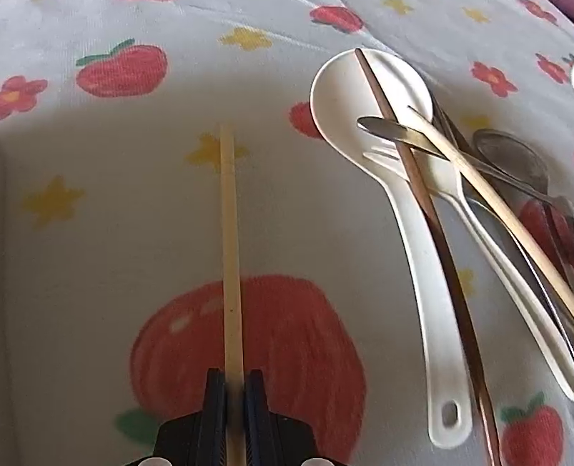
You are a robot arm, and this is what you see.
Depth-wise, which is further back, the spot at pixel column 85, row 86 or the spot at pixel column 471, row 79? the spot at pixel column 471, row 79
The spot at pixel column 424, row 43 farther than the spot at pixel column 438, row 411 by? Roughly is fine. roughly 13 cm
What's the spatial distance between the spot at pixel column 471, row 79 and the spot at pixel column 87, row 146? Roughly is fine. roughly 23 cm
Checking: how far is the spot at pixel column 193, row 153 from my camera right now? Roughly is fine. roughly 18 cm
